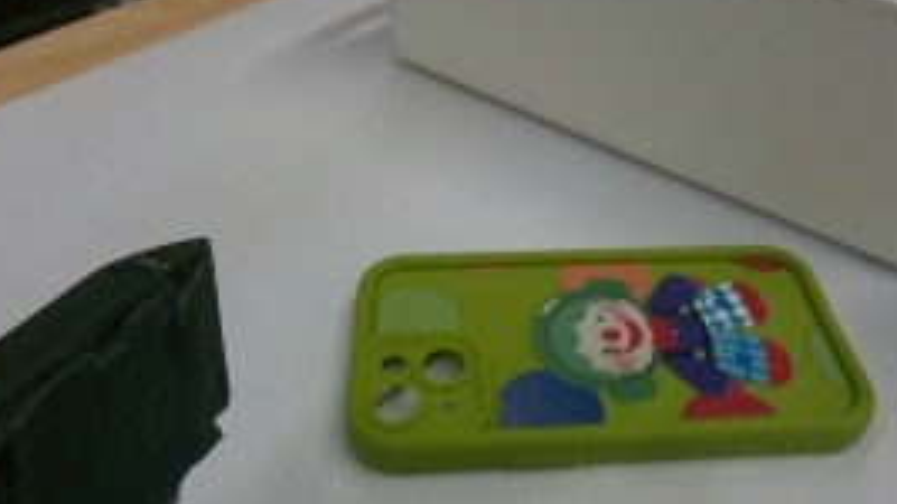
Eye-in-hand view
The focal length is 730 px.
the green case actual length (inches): 5.8
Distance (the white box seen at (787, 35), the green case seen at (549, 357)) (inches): 5.0
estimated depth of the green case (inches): 8.5
